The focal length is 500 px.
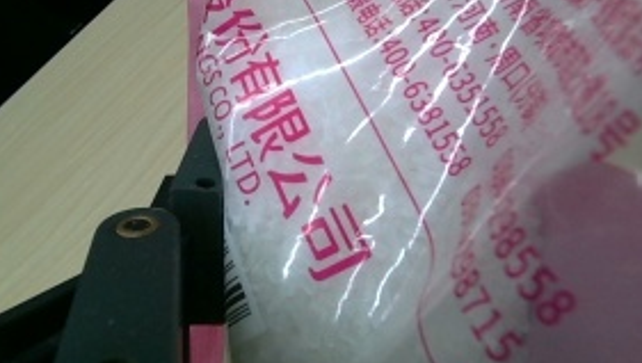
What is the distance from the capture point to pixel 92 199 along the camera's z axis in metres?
0.29

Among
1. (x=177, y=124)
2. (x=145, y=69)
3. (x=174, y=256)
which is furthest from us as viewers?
(x=145, y=69)

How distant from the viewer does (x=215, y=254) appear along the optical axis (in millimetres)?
84

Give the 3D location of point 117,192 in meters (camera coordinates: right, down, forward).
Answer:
(-0.119, 0.007, 0.286)

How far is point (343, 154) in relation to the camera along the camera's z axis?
0.276ft

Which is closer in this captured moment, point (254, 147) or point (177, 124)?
point (254, 147)

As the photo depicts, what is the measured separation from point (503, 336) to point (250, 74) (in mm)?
61

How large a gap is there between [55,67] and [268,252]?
1.447ft

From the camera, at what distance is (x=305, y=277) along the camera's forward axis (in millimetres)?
78

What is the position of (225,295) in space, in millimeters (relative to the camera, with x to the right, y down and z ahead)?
(-16, 19, 83)

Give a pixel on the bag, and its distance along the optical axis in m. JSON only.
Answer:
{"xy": [405, 163], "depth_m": 0.082}

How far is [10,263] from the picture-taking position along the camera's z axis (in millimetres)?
300

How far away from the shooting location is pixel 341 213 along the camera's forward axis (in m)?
0.08

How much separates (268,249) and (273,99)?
0.089ft

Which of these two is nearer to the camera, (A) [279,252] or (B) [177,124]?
(A) [279,252]

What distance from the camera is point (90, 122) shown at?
347mm

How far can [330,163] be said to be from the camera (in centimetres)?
8.4
